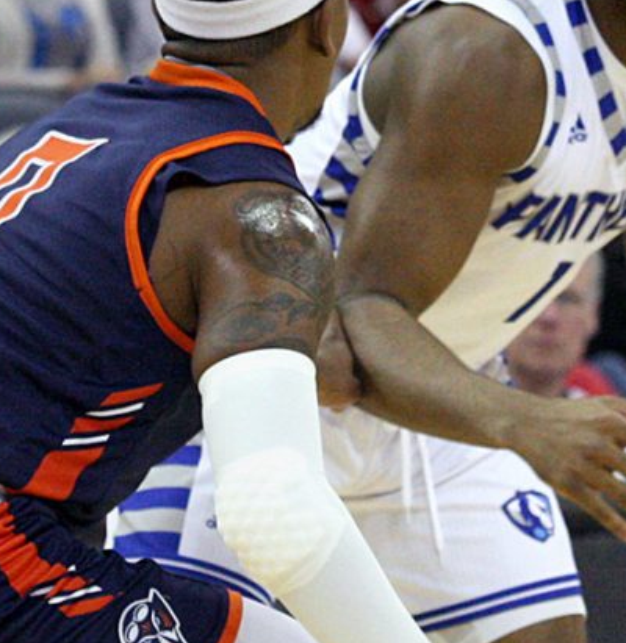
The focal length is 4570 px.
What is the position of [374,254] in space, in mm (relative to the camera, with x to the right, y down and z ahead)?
(78, -85, 5747)

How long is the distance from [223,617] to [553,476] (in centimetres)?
39

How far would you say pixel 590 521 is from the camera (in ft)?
26.2

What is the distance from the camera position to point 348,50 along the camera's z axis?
12462 mm

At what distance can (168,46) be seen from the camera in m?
5.08

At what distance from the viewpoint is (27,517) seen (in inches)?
190

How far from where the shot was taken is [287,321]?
179 inches

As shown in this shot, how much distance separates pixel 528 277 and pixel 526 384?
128 inches

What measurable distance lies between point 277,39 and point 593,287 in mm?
4907

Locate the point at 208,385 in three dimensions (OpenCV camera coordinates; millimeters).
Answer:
(-102, 63, 4482)

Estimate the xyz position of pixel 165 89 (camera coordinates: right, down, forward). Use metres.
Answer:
(-0.16, -0.25, 4.95)

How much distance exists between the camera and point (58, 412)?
15.7 feet

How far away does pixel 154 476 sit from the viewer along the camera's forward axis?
6.33 meters

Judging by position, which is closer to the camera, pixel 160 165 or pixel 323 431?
pixel 160 165

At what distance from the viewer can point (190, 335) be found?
4.77 m

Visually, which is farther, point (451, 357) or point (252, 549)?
point (451, 357)

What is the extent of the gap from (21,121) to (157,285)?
7.82 meters

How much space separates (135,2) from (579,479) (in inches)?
341

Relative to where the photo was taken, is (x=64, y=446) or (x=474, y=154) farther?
(x=474, y=154)

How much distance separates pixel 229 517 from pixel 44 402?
1.34 feet

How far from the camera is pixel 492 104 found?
19.1ft
